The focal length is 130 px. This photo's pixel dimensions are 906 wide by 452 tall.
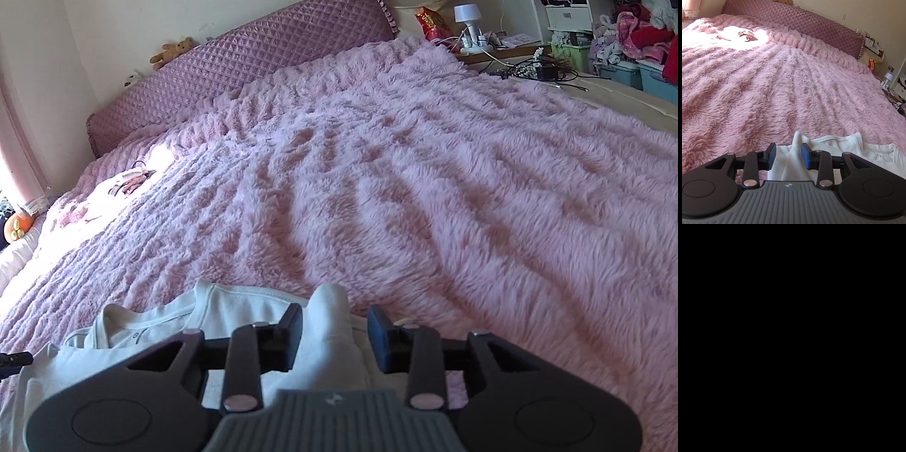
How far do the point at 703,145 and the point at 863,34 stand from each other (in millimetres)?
2322

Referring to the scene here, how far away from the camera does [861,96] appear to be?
0.59 metres

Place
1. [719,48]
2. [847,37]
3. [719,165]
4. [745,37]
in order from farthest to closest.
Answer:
1. [847,37]
2. [745,37]
3. [719,48]
4. [719,165]

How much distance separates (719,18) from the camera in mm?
908

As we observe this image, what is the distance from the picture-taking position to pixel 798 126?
25.4 centimetres

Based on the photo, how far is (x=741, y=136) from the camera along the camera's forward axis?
177mm

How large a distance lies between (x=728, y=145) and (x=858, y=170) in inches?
6.17

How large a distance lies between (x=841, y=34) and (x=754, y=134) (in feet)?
5.87

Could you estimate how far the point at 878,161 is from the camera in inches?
9.35

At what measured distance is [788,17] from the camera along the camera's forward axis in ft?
4.37

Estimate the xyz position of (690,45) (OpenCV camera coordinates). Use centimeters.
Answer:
(-51.8, -34.4, 43.1)

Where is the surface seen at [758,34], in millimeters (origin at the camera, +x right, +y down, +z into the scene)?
(-329, -757, 1059)

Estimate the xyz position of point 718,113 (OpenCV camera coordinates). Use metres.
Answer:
(-0.134, 0.002, 0.204)

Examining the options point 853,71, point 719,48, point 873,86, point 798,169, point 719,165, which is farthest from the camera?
point 853,71

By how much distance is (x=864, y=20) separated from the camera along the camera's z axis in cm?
145.0

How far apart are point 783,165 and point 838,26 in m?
1.86

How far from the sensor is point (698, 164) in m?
0.12

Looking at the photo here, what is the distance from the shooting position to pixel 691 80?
9.64 inches

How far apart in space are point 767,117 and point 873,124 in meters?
0.36

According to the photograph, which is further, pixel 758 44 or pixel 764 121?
pixel 758 44

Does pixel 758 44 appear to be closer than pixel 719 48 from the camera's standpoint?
No

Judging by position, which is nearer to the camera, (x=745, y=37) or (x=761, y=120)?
(x=761, y=120)

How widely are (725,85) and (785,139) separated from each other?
20.4cm
